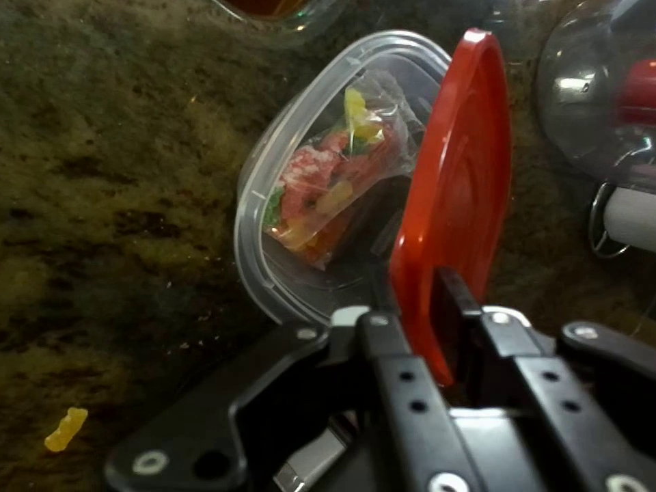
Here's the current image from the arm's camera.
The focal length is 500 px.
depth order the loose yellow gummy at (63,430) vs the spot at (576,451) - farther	The loose yellow gummy at (63,430).
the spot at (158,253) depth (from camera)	30.4 cm.
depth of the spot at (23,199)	25.7 cm.
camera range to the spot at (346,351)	12.3 cm.
